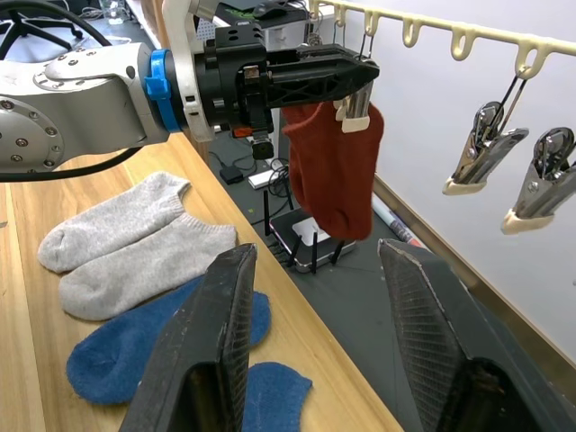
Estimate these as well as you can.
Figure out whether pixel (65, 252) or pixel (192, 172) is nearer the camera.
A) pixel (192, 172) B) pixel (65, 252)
B)
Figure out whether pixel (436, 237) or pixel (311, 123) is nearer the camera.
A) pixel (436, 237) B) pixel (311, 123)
B)
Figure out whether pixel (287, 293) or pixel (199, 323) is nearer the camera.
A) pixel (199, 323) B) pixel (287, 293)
A)
